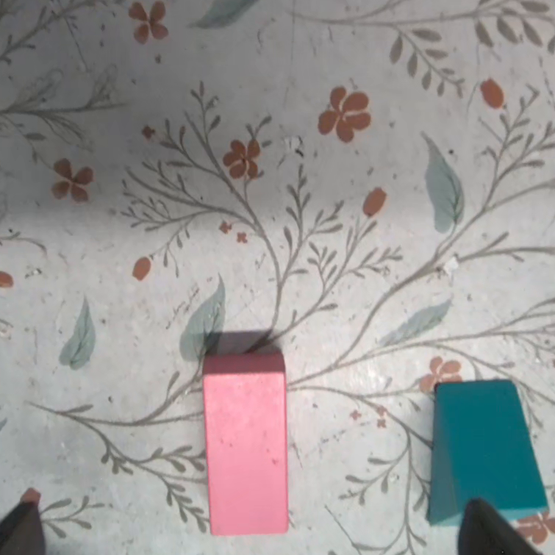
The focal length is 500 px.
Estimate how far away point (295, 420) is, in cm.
18.7
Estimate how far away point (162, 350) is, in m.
0.18
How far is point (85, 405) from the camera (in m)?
0.19
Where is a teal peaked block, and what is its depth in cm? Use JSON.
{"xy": [481, 462], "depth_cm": 16.9}
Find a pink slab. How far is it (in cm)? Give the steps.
Pixel: (246, 395)
Opposite edges: (243, 355), (249, 534)
Size in the image = sqrt((249 - 243)^2 + (534 - 355)^2) = 179 px
Actual size ≈ 6.2 cm
Depth = focal length * actual size / size in the image = 500 * 6.2 / 179 = 17.3 cm
